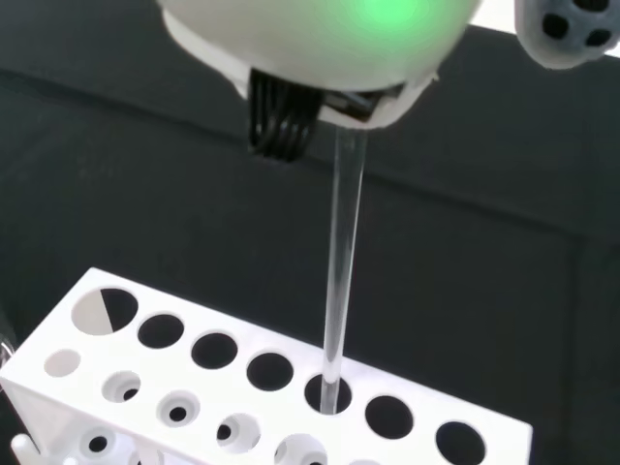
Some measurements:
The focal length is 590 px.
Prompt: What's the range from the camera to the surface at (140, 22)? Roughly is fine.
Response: Estimated at 69 cm.

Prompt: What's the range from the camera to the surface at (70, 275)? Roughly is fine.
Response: Estimated at 42 cm.

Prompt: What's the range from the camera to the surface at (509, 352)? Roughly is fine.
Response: Estimated at 40 cm.

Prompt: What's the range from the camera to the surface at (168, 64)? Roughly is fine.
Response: Estimated at 63 cm.

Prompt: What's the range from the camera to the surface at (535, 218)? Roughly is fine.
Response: Estimated at 50 cm.

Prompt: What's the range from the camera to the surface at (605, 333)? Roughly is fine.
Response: Estimated at 42 cm.

